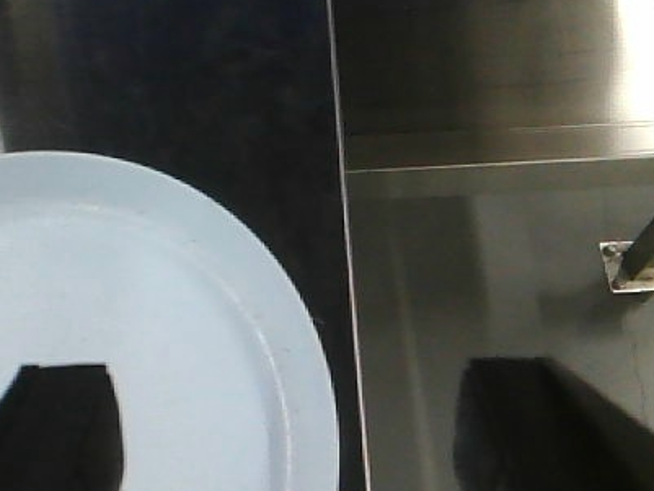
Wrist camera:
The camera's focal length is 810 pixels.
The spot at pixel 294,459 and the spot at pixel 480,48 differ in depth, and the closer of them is the spot at pixel 294,459.
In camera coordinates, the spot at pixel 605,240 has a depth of 113.4 cm.
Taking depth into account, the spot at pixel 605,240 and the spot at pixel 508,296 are 15.6 cm apart.
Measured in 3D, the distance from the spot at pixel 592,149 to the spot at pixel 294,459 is 60.2 cm.
